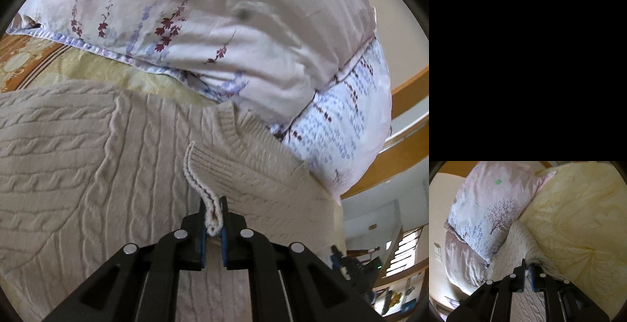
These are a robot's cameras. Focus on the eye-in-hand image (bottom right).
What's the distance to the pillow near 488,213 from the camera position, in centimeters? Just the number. 21.3
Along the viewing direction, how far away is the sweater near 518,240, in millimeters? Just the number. 168
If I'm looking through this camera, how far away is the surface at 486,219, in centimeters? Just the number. 22.0
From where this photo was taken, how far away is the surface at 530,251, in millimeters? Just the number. 121
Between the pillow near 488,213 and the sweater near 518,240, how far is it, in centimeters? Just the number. 14.6
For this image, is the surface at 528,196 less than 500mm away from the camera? yep
